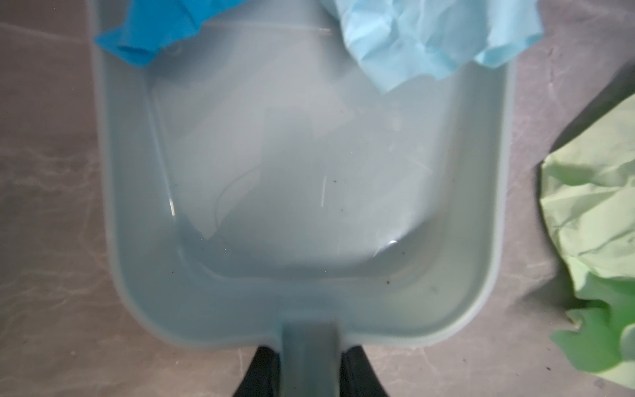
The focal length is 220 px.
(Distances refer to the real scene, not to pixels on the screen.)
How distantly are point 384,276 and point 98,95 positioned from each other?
0.124m

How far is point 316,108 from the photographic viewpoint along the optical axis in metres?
0.080

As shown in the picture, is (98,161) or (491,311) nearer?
(98,161)

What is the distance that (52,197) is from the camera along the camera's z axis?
81mm

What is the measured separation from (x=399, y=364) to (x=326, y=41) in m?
0.140

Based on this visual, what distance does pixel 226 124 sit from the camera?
0.079 meters

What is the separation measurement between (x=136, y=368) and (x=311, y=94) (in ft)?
0.428

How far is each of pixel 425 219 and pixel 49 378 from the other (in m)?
0.171

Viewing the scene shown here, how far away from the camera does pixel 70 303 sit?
0.089 m

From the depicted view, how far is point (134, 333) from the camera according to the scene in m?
0.094

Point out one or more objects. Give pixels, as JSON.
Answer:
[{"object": "bright blue scrap", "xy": [154, 30]}, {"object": "dustpan", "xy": [295, 295]}]

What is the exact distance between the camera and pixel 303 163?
0.084 m

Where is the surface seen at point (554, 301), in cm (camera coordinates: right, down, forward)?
(12.8, 5.2, 11.6)

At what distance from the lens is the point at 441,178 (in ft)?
0.295

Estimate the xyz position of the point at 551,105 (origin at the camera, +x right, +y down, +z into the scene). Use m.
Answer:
(0.104, -0.036, 0.095)

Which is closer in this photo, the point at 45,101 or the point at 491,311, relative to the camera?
the point at 45,101

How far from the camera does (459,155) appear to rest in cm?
8.9
